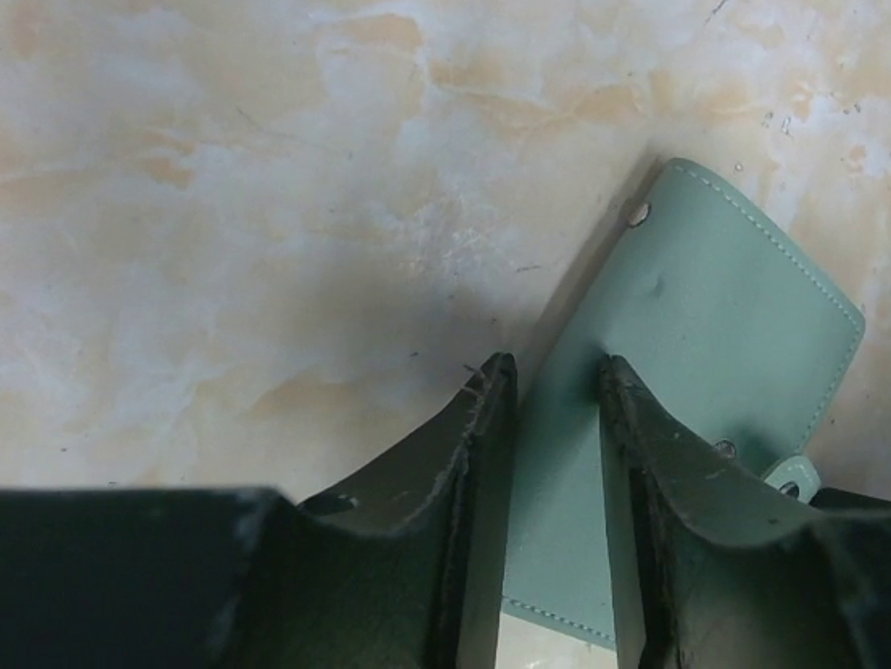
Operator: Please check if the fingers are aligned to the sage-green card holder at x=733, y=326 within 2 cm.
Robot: no
